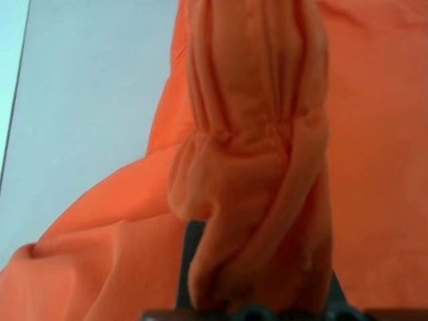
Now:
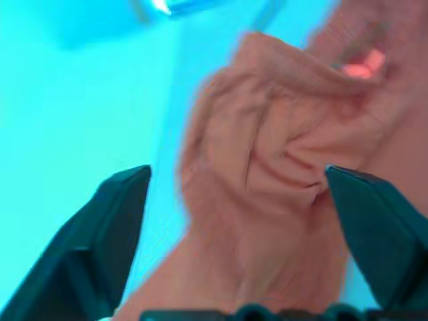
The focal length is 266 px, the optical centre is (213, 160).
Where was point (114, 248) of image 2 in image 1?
on the gripper
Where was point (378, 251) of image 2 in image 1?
on the gripper
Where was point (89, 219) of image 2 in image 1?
on the gripper
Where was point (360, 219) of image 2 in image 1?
on the gripper
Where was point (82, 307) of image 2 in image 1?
on the gripper
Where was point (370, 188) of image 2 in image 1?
on the gripper
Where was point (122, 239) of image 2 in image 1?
on the gripper
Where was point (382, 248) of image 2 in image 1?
on the gripper
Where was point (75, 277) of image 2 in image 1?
on the gripper
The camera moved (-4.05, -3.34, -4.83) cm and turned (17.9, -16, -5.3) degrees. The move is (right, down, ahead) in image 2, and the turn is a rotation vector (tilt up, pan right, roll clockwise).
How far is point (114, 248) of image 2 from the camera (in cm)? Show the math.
Same point in image 1: it moves with the camera, so can't triangulate
Depth ≈ 6.9 cm
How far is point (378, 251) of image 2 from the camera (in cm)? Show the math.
Same point in image 1: it moves with the camera, so can't triangulate
Depth ≈ 7.4 cm
